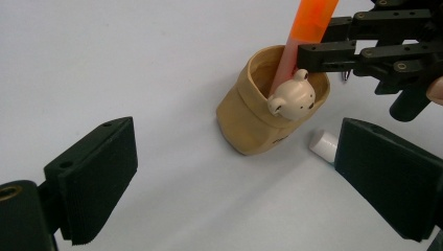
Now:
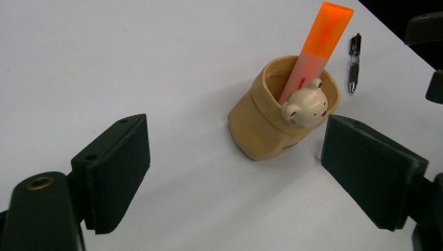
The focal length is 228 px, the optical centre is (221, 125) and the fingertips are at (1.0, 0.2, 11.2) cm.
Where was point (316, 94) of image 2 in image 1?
[302, 86]
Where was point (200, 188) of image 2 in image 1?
[189, 187]
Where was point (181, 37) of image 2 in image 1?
[166, 30]
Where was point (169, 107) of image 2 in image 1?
[156, 104]
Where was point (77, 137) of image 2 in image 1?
[61, 139]
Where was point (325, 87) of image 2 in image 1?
[312, 78]
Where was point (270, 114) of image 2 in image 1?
[256, 108]
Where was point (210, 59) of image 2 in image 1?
[197, 52]
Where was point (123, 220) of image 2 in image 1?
[103, 229]
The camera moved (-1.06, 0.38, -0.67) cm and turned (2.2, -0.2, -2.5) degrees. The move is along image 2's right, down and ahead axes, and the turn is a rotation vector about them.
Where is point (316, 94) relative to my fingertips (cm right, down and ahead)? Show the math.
Match in image 1: (302, 86)
Lens distortion: small
Corrected for the turn = (302, 86) rotated by (-2.2, 0.2, 2.5) degrees = (304, 98)
Shift in x = 304 − 316 = -12 px
Pixels from centre = 304 − 221 = 83 px
Depth = (focal length × move right − pixels from centre × move ahead) ÷ shift = (228 × (-1.06) − 83 × (-0.67)) ÷ (-12) = (-241.68 − (-55.61)) ÷ (-12) = -186.07 ÷ (-12) = 15.5 cm
Right of the camera = (x − centre x) × depth ÷ focal length = (316 − 221) × 15.5 ÷ 228 = 6.5 cm
Down from the camera = (y − centre y) × depth ÷ focal length = (94 − 125) × 15.5 ÷ 228 = -2.1 cm
From the fingertips = (right, down, depth) − fingertips = (6.5, -2.1, 15.5) − (1.0, 0.2, 11.2) = (5.5, -2.3, 4.3) cm
If I closed now, would that point be between the fingertips? no
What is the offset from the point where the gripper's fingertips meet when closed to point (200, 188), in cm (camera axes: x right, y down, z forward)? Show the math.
Match in image 1: (189, 187)
Lens distortion: small
Corrected for the turn = (189, 187) rotated by (-2.2, 0.2, 2.5) degrees = (187, 195)
Shift in x = 187 − 200 = -13 px
Pixels from centre = 187 − 221 = -34 px
Depth = (focal length × move right − pixels from centre × move ahead) ÷ shift = (228 × (-1.06) − (-34) × (-0.67)) ÷ (-13) = (-241.68 − 22.78) ÷ (-13) = -264.46 ÷ (-13) = 20.3 cm
Right of the camera = (x − centre x) × depth ÷ focal length = (200 − 221) × 20.3 ÷ 228 = -1.9 cm
Down from the camera = (y − centre y) × depth ÷ focal length = (188 − 125) × 20.3 ÷ 228 = 5.6 cm
From the fingertips = (right, down, depth) − fingertips = (-1.9, 5.6, 20.3) − (1.0, 0.2, 11.2) = (-2.9, 5.4, 9.1) cm
If I closed now, would that point be between the fingertips? no
